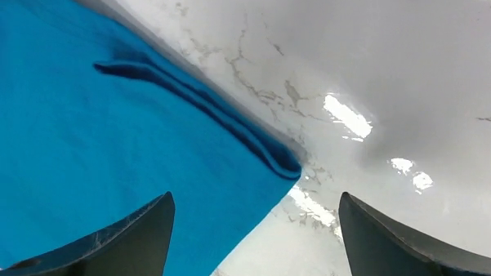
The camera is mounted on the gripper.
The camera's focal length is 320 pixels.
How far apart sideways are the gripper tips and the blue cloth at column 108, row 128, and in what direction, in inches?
4.2 to the left
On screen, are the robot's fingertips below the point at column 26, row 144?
yes
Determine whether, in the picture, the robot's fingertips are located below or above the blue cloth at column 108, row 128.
below
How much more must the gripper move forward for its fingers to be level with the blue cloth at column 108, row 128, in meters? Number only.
0.084
